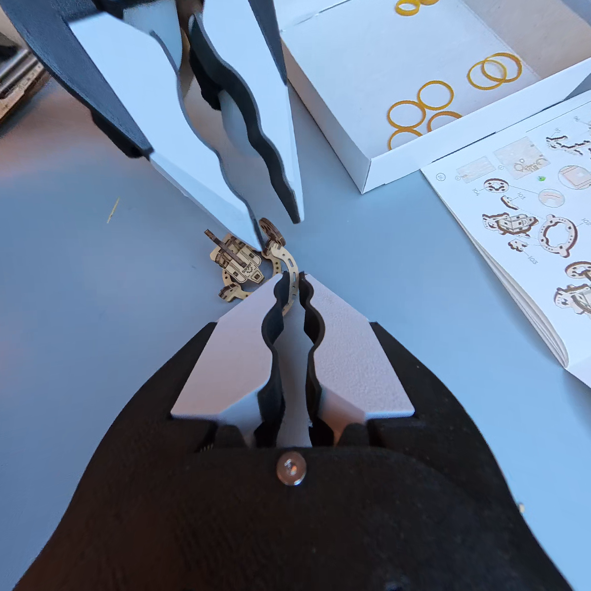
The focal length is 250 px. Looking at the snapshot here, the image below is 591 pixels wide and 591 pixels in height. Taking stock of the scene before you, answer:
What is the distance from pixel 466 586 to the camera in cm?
3.7

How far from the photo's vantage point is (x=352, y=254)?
0.562ft

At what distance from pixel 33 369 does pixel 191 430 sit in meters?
0.190

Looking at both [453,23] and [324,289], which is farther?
[453,23]

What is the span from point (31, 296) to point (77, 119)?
6.36 inches

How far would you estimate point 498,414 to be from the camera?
0.463 ft

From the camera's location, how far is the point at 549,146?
0.575 feet

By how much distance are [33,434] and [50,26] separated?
21.3 centimetres

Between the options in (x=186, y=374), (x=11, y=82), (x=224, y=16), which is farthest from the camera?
(x=11, y=82)

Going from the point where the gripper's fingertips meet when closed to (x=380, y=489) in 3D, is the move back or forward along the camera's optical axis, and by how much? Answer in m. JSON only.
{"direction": "back", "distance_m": 0.106}

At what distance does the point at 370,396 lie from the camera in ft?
0.223

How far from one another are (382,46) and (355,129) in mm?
89

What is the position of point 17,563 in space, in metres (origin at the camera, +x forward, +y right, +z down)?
(0.143, -0.160, 0.154)

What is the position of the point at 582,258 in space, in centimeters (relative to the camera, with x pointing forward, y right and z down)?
(14.9, 17.3, -2.2)

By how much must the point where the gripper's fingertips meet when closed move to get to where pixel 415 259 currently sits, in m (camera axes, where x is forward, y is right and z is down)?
(0.014, 0.082, -0.011)

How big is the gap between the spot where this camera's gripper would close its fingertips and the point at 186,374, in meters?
0.092

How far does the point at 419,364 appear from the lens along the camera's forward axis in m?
0.078

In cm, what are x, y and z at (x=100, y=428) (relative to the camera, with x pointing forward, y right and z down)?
(15.7, -12.4, 8.4)

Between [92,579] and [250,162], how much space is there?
217 millimetres

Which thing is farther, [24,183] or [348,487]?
[24,183]

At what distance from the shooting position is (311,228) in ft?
0.585

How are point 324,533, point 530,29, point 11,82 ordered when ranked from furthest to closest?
1. point 11,82
2. point 530,29
3. point 324,533

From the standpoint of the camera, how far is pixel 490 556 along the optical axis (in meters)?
0.040

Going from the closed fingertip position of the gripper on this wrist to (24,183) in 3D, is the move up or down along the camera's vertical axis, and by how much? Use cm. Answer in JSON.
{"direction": "up", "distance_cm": 8.1}

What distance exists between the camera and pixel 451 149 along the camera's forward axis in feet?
0.579

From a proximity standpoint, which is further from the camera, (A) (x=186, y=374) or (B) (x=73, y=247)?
(B) (x=73, y=247)

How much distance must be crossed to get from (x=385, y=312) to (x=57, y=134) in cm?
31.4
